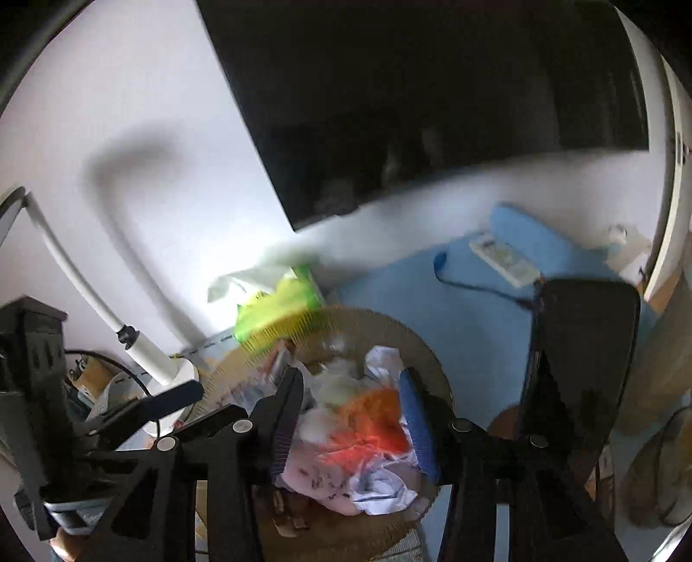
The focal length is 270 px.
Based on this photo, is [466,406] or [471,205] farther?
[471,205]

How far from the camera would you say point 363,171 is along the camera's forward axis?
0.750 feet

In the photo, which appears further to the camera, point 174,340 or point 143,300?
point 174,340

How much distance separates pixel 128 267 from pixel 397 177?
0.405 metres

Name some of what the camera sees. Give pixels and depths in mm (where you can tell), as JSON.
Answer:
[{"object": "orange packet", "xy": [372, 415], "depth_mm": 175}, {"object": "round woven basket", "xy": [389, 329], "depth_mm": 252}, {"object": "white lamp", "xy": [82, 284]}, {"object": "green tissue box", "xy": [277, 311], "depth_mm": 322}, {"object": "blue table mat", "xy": [476, 329], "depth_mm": 288}, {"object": "white power strip", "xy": [502, 255], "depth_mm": 343}]

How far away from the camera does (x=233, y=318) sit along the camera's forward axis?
1.363 feet

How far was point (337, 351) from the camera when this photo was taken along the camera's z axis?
286mm

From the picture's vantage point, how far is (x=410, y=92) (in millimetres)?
185

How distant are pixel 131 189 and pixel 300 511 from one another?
41.9 cm

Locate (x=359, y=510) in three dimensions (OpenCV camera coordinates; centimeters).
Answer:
(0.8, 15.7, 15.8)

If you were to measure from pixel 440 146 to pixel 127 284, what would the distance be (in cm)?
48.6

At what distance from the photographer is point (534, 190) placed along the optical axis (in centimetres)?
31.9

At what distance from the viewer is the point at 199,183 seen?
269mm

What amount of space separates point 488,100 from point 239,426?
331 millimetres

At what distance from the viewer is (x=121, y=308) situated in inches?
13.93

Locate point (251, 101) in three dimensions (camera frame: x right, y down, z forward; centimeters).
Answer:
(-8.1, -17.0, 16.6)

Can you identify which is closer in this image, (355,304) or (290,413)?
(290,413)

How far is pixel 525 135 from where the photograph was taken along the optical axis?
215 mm
